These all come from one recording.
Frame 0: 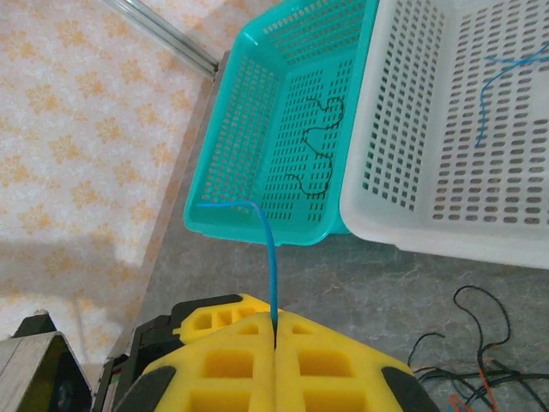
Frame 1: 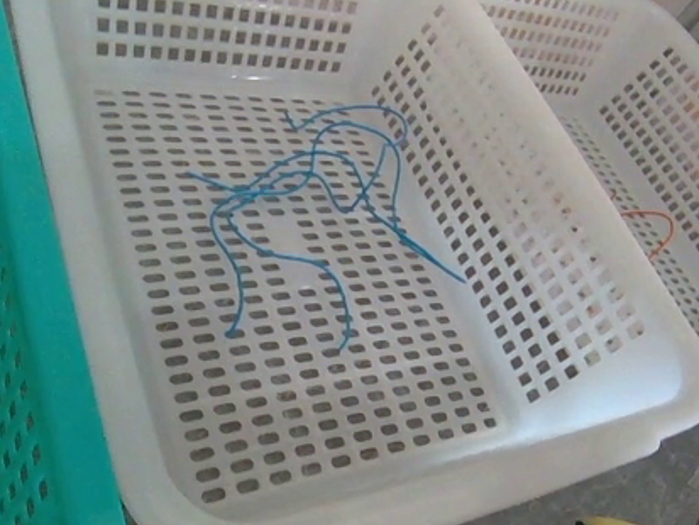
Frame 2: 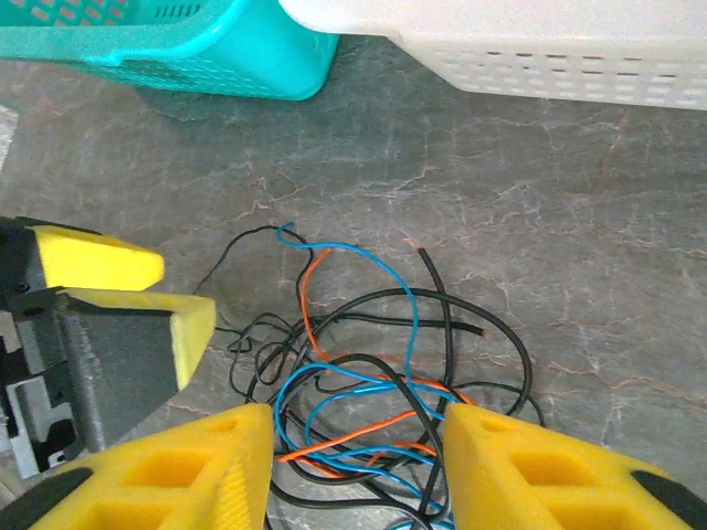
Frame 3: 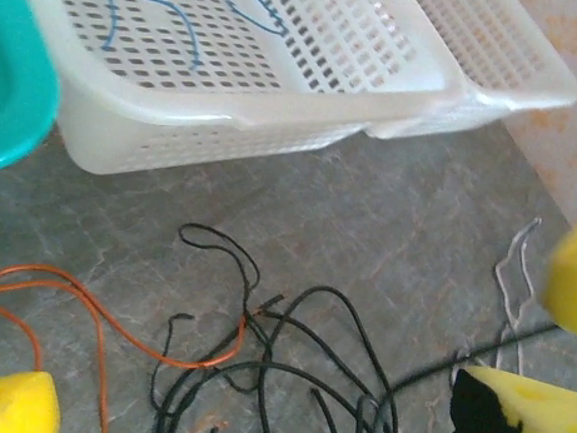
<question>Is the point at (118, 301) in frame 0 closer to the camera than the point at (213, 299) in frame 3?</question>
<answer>No</answer>
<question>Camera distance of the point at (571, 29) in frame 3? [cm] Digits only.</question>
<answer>63.8</answer>
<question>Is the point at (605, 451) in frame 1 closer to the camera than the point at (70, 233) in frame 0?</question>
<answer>Yes</answer>
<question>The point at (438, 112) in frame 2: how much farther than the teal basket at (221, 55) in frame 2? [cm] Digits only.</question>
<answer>3.5</answer>
